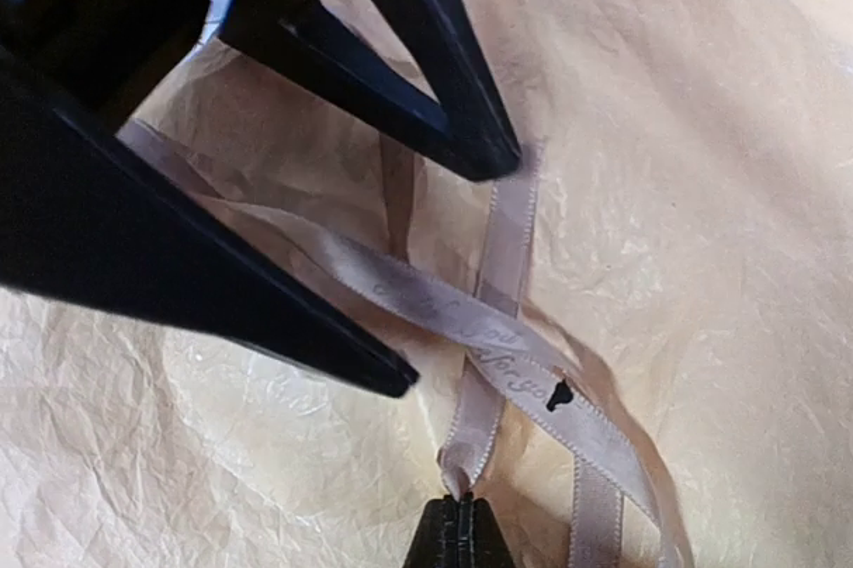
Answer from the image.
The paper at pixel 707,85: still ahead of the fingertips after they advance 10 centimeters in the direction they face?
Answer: no
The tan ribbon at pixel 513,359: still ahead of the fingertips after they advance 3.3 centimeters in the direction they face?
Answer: no
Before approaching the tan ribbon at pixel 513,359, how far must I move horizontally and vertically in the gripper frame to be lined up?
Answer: right: 1.2 centimeters / up: 2.9 centimeters
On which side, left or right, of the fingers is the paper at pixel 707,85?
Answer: right
